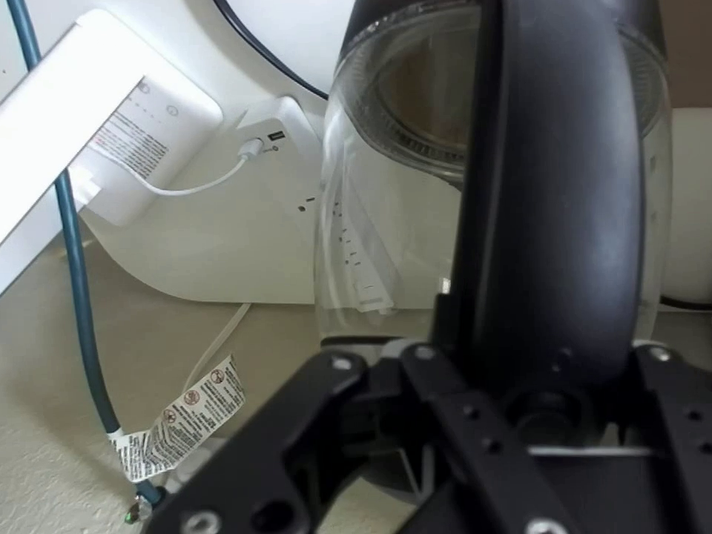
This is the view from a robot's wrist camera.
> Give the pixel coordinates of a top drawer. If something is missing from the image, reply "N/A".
N/A
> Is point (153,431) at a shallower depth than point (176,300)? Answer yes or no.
Yes
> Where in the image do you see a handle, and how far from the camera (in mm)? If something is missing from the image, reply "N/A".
(559,179), 110 millimeters
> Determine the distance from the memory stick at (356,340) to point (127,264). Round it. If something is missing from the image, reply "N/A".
N/A
